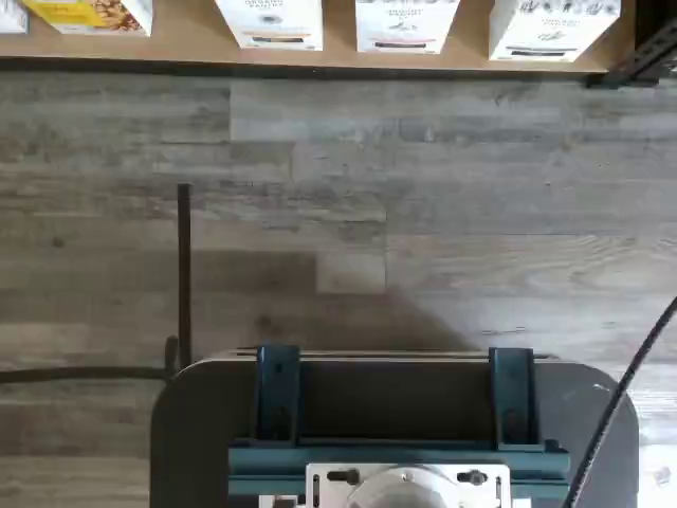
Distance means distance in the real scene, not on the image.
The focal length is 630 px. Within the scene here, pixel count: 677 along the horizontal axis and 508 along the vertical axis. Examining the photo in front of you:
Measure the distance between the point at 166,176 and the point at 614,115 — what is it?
70.1 cm

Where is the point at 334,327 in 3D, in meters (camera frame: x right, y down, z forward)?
(-0.021, 0.097, 0.998)

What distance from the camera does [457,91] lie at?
995 mm

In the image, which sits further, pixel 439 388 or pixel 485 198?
pixel 485 198

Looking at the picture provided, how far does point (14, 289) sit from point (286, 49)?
568 millimetres

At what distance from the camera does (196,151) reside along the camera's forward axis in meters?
1.003

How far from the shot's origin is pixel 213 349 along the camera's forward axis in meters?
1.007

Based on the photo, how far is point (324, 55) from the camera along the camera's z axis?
931 mm

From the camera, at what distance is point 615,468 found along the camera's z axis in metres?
0.636

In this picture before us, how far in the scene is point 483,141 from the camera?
3.259ft

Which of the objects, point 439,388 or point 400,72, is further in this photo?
point 400,72

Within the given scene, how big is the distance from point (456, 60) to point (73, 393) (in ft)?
2.549

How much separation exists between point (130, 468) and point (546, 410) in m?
0.681

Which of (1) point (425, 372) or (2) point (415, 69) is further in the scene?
(2) point (415, 69)

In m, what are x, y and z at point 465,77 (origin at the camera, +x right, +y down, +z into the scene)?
(0.183, -0.291, 0.993)

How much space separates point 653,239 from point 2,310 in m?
1.023

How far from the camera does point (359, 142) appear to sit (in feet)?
3.273

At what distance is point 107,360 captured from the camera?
3.326ft

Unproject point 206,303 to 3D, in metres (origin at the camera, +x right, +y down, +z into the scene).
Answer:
(-0.223, 0.059, 1.007)

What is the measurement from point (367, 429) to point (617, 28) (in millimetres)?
680

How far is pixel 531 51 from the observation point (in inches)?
34.34
